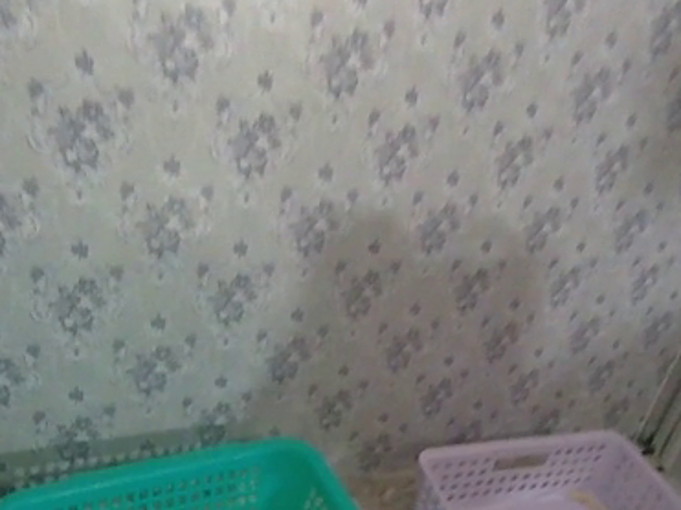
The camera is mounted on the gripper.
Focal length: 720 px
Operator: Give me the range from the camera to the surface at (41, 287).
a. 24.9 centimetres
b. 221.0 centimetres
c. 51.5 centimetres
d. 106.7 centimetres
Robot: c
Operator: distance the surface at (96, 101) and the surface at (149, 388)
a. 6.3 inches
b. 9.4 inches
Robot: b
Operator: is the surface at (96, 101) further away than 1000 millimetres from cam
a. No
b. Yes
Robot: a
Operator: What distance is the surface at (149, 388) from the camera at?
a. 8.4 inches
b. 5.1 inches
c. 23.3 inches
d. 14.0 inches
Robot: c
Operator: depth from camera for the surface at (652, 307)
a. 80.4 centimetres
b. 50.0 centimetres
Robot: a
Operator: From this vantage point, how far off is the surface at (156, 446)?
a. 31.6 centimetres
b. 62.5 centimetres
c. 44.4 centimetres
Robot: b
